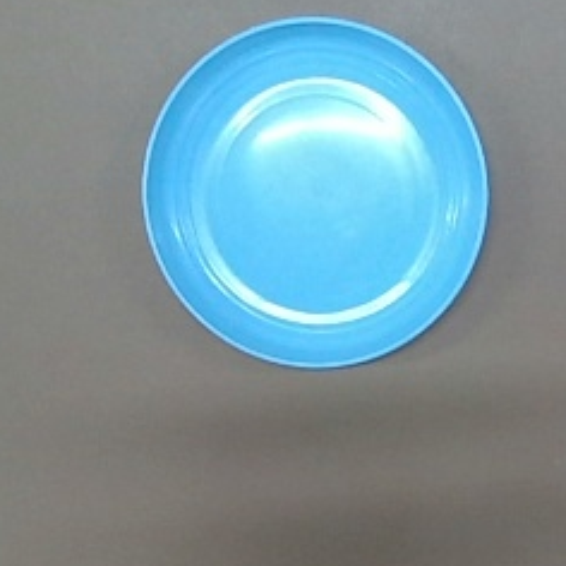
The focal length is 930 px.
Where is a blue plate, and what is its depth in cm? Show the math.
Pixel: (317, 190)
Edge pixels: (315, 17), (315, 368)
Apparent span = 368 − 17 = 351 px
Real span ≈ 19.8 cm
Distance from the camera = focal length × real span / apparent span = 930 × 19.8 / 351 = 52.5 cm
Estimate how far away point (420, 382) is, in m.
0.57
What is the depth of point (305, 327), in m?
0.56
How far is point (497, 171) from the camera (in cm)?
54.9
